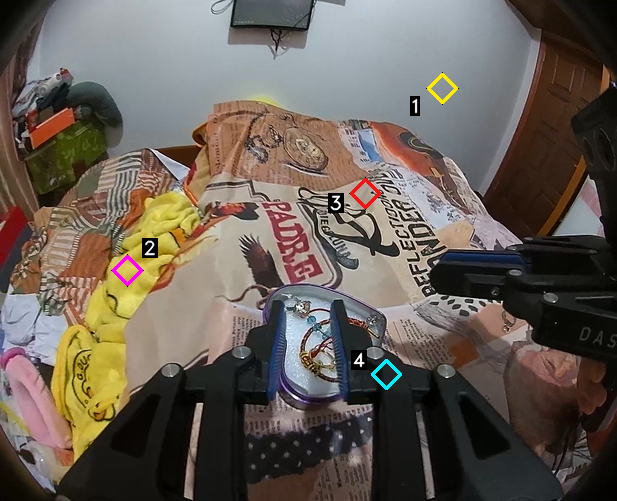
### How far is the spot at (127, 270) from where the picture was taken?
26.0 centimeters

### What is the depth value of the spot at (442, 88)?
115.9 centimeters

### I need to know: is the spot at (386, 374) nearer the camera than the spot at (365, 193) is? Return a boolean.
true

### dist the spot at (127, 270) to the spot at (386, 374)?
34.0 centimeters

